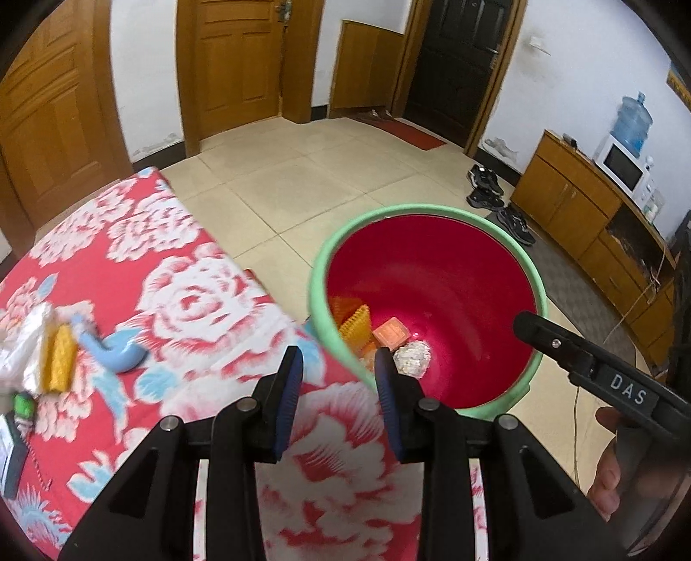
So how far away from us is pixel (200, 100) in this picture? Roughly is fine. 1.26 m.
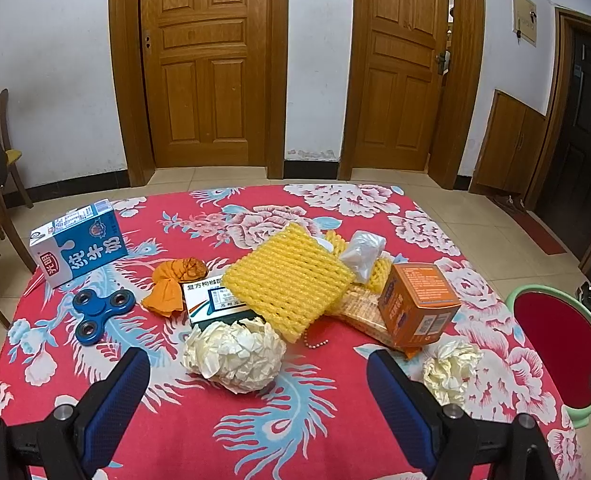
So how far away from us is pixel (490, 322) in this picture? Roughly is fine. 0.26 m.
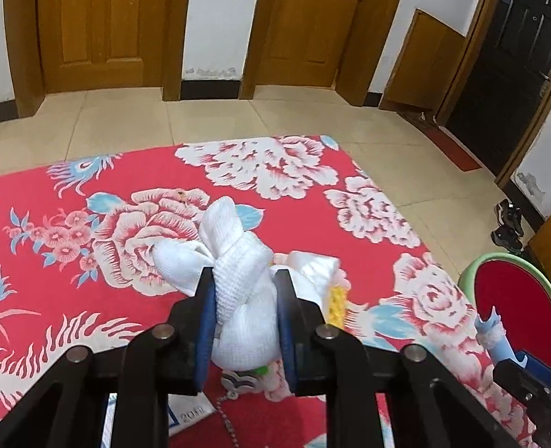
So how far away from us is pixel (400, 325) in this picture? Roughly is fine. 0.22 m.
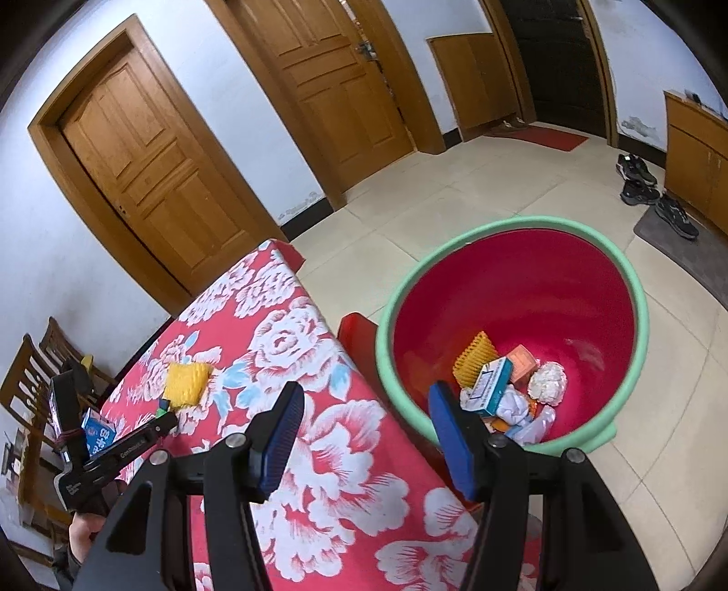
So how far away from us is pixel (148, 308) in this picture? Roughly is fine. 1.49 m.
